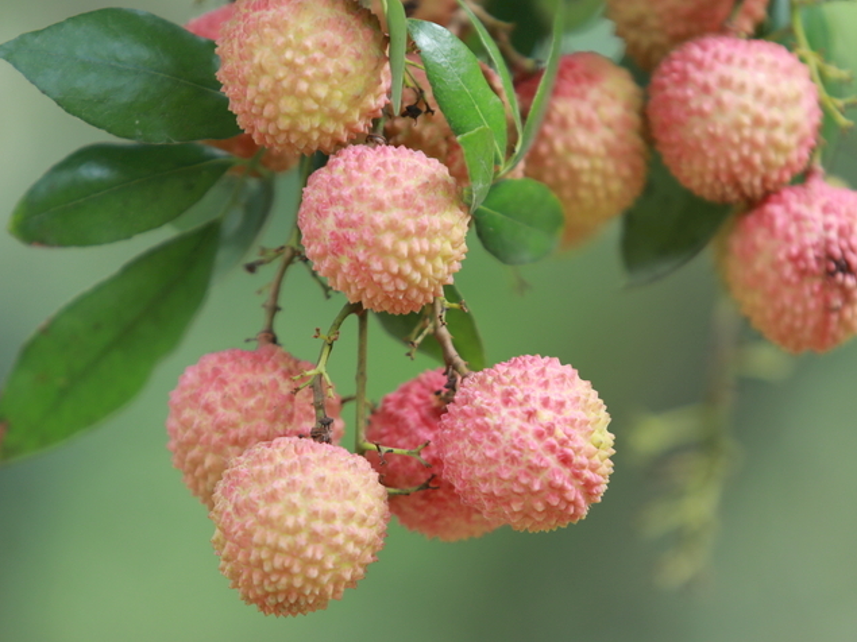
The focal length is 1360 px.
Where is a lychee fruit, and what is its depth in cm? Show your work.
Pixel: (589, 142)
Edge pixels: (585, 51), (591, 235)
Size in the image = sqrt((591 - 585)^2 + (235 - 51)^2) = 184 px
True size ≈ 3.5 cm
Distance from the camera = focal length * true size / size in the image = 1360 * 3.5 / 184 = 25.9 cm
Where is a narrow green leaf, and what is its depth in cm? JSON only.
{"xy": [128, 76], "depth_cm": 22.5}
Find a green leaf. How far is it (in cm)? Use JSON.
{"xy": [100, 348], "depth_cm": 26.5}
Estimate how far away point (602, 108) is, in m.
0.258
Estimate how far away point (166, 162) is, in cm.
24.7
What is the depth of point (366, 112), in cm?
21.6
